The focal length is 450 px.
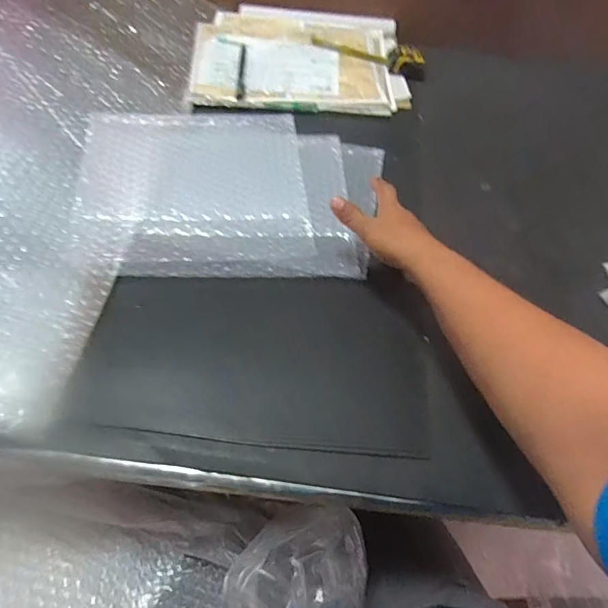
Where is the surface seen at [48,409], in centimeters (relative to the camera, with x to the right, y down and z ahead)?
(-21.4, 8.8, 37.2)

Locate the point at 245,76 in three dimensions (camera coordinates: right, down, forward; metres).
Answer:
(-0.092, -0.354, 0.692)

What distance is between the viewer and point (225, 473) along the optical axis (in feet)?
1.197

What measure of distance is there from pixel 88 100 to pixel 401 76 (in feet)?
1.583

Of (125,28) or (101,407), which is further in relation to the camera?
(125,28)

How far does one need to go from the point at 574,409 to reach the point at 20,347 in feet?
1.411

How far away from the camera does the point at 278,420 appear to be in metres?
0.388

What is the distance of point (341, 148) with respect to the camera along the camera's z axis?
586mm

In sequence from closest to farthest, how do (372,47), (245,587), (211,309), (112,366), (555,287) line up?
(245,587), (112,366), (211,309), (555,287), (372,47)

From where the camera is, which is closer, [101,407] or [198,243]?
[101,407]

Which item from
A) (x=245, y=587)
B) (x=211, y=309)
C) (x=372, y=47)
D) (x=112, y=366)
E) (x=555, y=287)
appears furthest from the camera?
(x=372, y=47)

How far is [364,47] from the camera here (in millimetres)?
775

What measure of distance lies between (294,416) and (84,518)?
0.278 metres

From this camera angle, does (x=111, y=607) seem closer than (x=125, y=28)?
Yes

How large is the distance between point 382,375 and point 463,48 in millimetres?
706

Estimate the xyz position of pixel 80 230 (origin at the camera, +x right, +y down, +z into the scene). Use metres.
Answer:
(-0.233, -0.076, 0.464)

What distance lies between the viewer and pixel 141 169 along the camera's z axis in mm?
521

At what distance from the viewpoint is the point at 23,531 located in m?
0.451

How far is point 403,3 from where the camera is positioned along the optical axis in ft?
2.663

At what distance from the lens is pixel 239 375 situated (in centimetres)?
41.3

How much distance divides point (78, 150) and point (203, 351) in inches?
11.56

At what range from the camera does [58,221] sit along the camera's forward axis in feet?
1.511

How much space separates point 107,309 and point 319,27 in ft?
2.107
